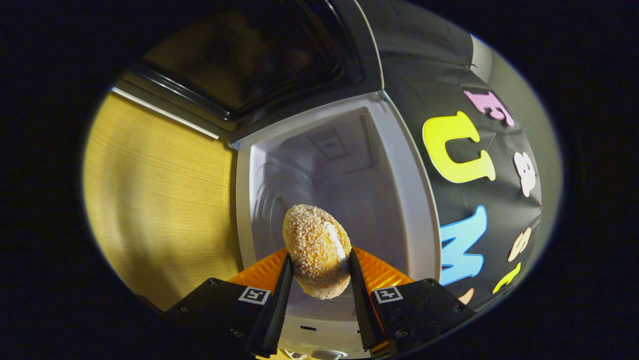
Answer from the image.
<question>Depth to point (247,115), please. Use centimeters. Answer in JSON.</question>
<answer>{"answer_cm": 16.4}</answer>
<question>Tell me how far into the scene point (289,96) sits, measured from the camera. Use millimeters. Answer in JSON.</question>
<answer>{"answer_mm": 150}</answer>
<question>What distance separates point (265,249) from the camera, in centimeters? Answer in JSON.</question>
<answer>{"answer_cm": 18.7}</answer>
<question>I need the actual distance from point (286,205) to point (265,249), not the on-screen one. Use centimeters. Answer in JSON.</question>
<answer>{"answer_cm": 8.9}</answer>
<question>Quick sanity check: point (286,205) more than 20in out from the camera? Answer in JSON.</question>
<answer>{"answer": false}</answer>
